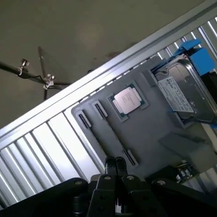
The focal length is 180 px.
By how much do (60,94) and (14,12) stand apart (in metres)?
1.18

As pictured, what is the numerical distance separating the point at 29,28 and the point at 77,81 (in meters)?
1.08

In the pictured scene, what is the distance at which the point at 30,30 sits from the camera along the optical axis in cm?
118.8

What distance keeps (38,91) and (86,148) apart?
983 millimetres

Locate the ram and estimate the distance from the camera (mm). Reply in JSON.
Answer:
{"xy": [184, 171], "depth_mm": 294}

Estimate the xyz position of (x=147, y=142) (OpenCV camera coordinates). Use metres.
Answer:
(0.077, 0.067, 0.353)

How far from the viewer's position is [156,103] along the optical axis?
13.93 inches

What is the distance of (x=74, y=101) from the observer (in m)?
0.35

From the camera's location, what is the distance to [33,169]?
35.2cm

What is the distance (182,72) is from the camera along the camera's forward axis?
0.747 feet

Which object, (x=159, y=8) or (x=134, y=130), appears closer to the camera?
(x=134, y=130)

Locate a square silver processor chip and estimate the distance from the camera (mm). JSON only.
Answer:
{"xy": [127, 100], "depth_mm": 338}

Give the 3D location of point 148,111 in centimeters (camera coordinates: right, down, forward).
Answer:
(7.9, 0.7, 35.3)

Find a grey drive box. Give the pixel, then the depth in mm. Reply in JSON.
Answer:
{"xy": [186, 92], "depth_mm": 247}

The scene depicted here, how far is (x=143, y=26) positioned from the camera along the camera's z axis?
1232 mm

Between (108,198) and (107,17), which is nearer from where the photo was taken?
(108,198)

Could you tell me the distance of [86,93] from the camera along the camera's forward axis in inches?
13.97

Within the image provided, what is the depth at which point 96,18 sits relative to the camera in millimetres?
1217

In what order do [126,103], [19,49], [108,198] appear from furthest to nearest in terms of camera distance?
[19,49], [126,103], [108,198]

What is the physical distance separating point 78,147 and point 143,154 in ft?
0.43
